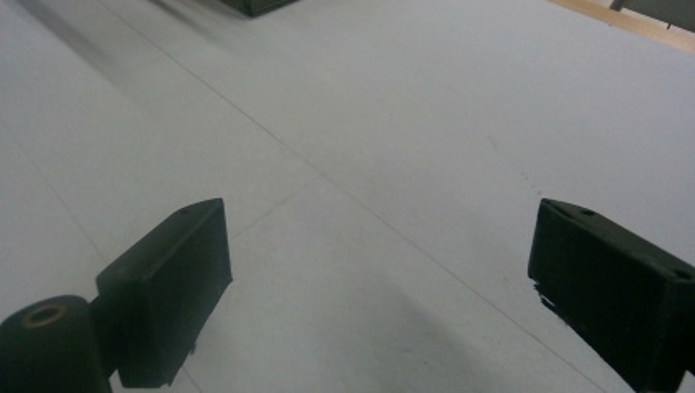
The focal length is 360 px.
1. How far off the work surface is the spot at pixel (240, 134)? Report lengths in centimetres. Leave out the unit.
0.0
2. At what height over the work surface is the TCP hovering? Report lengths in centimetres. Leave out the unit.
4.1
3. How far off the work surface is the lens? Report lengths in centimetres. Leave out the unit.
13.3
